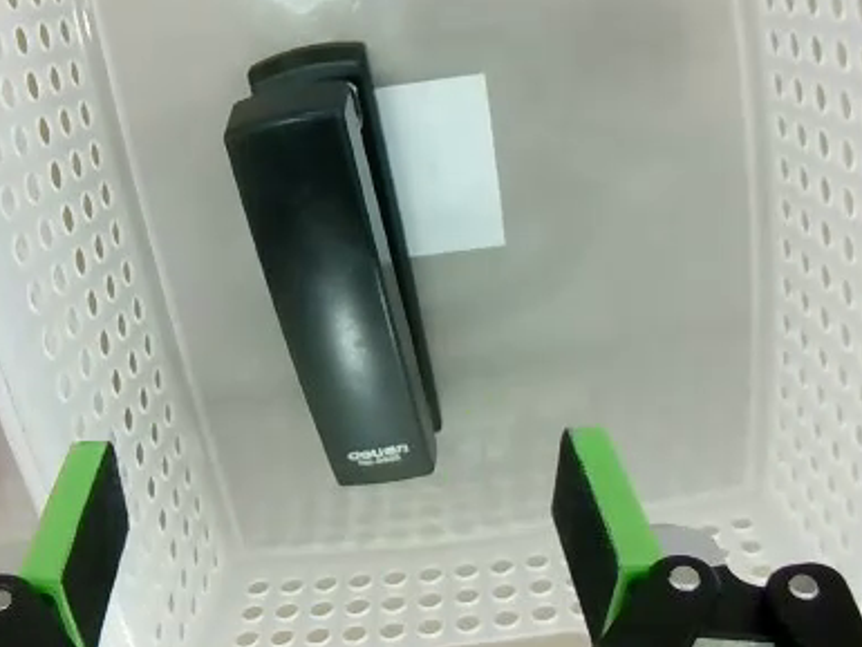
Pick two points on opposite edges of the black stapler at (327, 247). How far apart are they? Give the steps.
Physical size ~ 12.0 cm
Endpoints: (286, 53), (377, 482)
Size in the image = sqrt((377 - 286)**2 + (482 - 53)**2) = 439 px
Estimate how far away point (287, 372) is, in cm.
25.3
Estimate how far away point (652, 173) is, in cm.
22.1
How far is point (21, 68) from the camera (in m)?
0.192
